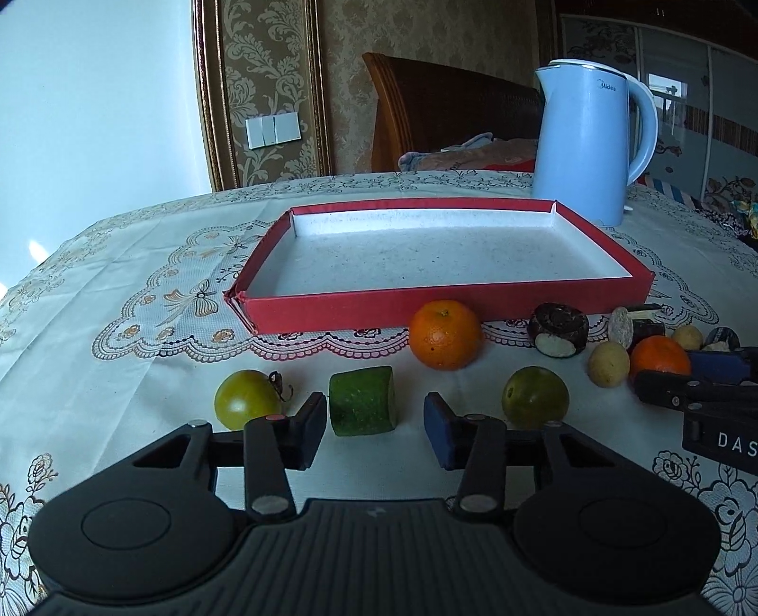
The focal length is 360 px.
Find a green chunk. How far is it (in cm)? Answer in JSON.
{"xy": [363, 401], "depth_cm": 15.4}
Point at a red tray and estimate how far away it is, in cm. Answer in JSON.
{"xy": [442, 249], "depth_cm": 33.7}
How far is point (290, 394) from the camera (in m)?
0.194
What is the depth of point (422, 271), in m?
0.302
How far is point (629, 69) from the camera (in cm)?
208.6
